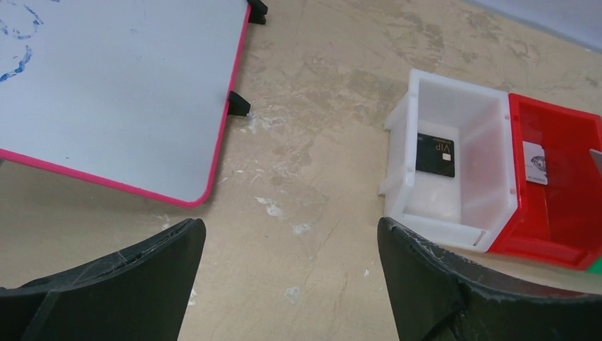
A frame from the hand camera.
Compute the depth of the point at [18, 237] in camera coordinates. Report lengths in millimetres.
299
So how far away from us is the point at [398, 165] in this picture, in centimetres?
33.5
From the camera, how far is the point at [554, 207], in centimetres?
38.6
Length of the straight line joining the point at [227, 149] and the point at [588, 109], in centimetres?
54.5
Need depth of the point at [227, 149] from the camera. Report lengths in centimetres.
36.0
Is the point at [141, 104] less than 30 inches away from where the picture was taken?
Yes
